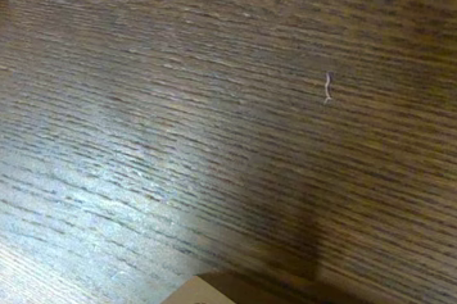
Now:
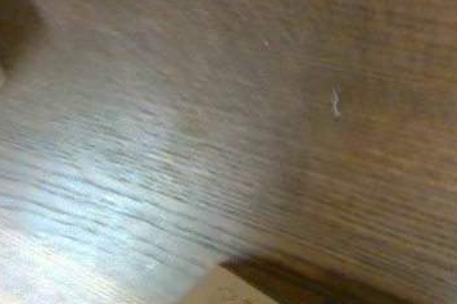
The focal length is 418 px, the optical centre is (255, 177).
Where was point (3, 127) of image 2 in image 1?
out of view
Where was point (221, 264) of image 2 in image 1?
[198, 272]
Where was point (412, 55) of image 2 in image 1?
[419, 27]
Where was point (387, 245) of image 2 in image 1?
[385, 254]
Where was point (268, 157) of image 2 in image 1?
[250, 149]
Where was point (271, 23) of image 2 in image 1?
out of view
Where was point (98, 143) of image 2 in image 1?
[62, 133]
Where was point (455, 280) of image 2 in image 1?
out of view
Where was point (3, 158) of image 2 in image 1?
out of view
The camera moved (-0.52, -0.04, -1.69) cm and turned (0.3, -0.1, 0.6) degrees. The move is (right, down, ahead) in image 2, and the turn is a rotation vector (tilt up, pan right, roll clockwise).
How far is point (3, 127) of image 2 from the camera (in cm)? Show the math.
In image 1: out of view, so can't triangulate
Depth by eye ≈ 17.4 cm
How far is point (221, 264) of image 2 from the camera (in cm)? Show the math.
In image 1: (198, 272)
Lens distortion: small
With the camera's turn undone = (198, 272) rotated by (-0.3, 0.1, -0.6) degrees = (200, 275)
Shift in x = 200 - 221 = -21 px
Pixels from centre = 200 - 255 = -55 px
Depth = (focal length · move right - pixels from centre · move ahead) / shift = (418 · (-0.52) - (-55) · (-1.69)) / (-21) = (-217.36 - 92.95) / (-21) = -310.31 / (-21) = 14.8 cm
